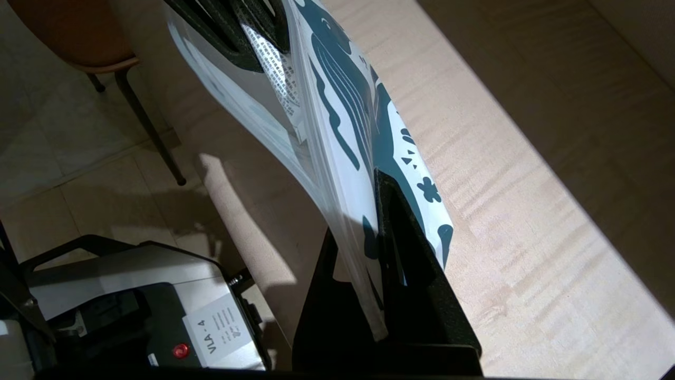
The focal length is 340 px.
Looking through the camera, the point at <233, 205> is about 21.6 cm away.
Seen from the camera, the point at <594, 241> lies at a depth of 22.5 cm.
The distance between the camera and the point at <506, 255> comes out to 21.5 cm.
Seen from the camera, the point at <140, 44> lies at a depth of 25.1 cm.
Measured from the camera, the farther of the point at <109, 204> and the point at <491, 124> is the point at <109, 204>.
The photo places the point at <229, 139> at a depth of 22.2 cm.
The distance separating the point at <491, 124> and the point at <229, 139> is roughly 18.4 cm.
